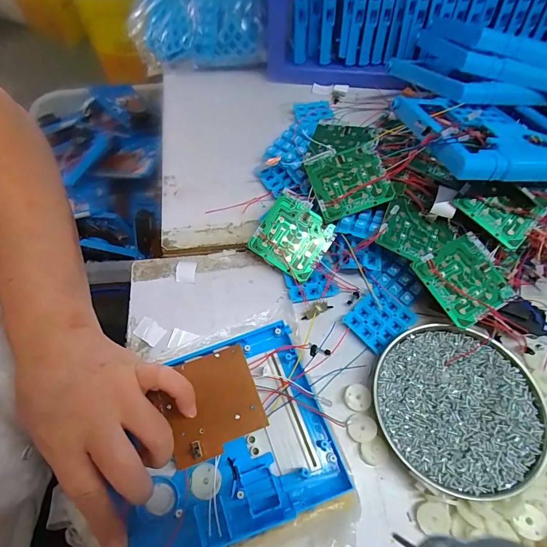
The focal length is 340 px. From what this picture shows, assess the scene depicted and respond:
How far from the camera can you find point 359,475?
0.917ft

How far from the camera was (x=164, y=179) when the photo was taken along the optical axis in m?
0.417

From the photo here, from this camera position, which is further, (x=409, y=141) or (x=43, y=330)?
(x=409, y=141)

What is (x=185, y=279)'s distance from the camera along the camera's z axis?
1.179ft

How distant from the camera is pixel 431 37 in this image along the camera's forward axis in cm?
44.7

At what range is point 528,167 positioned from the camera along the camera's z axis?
0.319 m

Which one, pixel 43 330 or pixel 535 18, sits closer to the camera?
pixel 43 330

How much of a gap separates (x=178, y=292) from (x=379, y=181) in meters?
0.233

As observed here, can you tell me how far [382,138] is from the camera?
37.5 centimetres

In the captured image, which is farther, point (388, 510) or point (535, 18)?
point (535, 18)

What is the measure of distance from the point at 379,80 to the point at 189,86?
28.4 cm

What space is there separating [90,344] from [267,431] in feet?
0.478

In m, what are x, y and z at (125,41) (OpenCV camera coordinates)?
(-0.626, -0.970, 1.468)

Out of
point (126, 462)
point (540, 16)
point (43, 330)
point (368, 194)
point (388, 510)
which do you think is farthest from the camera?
point (540, 16)

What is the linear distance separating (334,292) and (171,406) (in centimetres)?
19.3

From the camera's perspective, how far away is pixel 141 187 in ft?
2.645

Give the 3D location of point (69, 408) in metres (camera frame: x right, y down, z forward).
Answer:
(-0.127, 0.084, 0.201)

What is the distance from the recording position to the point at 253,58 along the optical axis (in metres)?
0.516

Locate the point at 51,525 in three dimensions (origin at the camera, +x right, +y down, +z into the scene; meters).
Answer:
(-0.156, 0.176, 0.219)

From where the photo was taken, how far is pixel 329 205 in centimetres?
35.6

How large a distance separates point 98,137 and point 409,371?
865mm

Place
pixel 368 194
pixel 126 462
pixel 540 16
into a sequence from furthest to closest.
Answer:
pixel 540 16
pixel 368 194
pixel 126 462

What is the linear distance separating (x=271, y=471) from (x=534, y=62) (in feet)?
1.575
